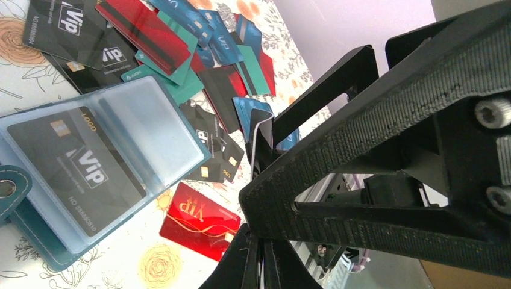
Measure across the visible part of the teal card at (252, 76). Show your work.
Real span ≈ 8.3 cm
Opposite edges: (238, 45), (260, 94)
Span in pixels = √((260 − 238)² + (94 − 45)²) = 54 px
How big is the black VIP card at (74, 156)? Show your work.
Real span ≈ 8.5 cm
Opposite edges: (45, 116), (119, 217)
Span in pixels = √((119 − 45)² + (217 − 116)²) = 125 px
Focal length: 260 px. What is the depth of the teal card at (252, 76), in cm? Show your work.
Depth = focal length × real span / span in pixels = 260 × 8.3 / 54 = 40.0 cm
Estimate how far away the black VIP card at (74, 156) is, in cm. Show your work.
Depth = focal length × real span / span in pixels = 260 × 8.5 / 125 = 17.7 cm
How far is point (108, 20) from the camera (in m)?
0.250
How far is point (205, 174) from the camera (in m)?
0.274
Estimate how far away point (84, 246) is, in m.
0.166
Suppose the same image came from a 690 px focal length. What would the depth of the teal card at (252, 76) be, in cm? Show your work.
Depth = focal length × real span / span in pixels = 690 × 8.3 / 54 = 106.1 cm
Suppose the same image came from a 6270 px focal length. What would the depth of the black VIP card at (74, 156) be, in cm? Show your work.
Depth = focal length × real span / span in pixels = 6270 × 8.5 / 125 = 426.4 cm
